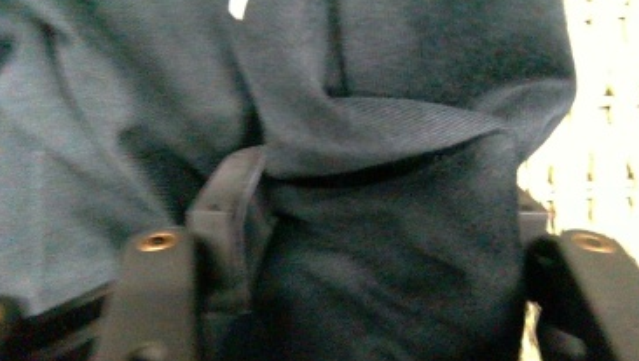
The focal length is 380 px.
How far into the scene is the spot at (556, 25), counting from the camera?
=> 0.081 m
From the camera, how far is the spot at (467, 72)?
=> 0.085 m
distance the spot at (453, 39) and the spot at (351, 126)
=> 0.031 m
How much distance lies between the spot at (247, 74) and the spot at (526, 218), point to point?
=> 0.069 m
The spot at (109, 112) to the spot at (556, 25), how far?
=> 0.104 m
In this picture, how far from the camera is the spot at (351, 126)?
=> 0.083 m
